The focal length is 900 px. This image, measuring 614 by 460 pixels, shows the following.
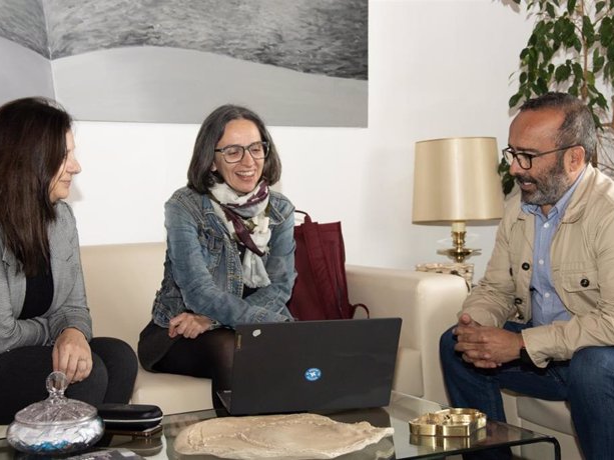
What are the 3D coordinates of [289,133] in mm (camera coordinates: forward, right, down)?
(3561, -67, -382)

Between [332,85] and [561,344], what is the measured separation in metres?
1.64

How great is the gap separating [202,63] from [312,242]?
81 centimetres

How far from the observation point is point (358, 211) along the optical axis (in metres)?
3.81

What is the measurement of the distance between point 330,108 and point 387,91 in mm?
344

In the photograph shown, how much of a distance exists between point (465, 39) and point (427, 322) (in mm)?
1612

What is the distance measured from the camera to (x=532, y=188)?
99.9 inches

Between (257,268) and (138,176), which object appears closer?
(257,268)

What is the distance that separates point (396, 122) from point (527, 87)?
565 millimetres

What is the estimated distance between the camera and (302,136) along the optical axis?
11.8 feet

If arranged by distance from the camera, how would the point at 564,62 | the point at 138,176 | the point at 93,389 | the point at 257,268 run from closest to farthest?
1. the point at 93,389
2. the point at 257,268
3. the point at 138,176
4. the point at 564,62

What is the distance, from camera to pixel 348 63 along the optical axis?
366cm

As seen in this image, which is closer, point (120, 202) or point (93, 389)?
point (93, 389)

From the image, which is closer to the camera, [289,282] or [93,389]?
[93,389]

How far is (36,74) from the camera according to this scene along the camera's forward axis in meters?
3.02

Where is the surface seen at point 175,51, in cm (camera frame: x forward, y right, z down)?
(327, -48, -65)

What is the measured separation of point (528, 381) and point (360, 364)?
28.0 inches

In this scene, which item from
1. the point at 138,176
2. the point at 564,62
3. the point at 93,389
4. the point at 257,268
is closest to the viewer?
the point at 93,389

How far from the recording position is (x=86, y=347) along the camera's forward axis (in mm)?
2274

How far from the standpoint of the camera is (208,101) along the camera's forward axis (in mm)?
3346

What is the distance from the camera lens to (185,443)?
71.6 inches

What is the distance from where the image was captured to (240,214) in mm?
2768

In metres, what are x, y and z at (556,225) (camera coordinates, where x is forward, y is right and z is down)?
(2.56, 0.71, -0.01)
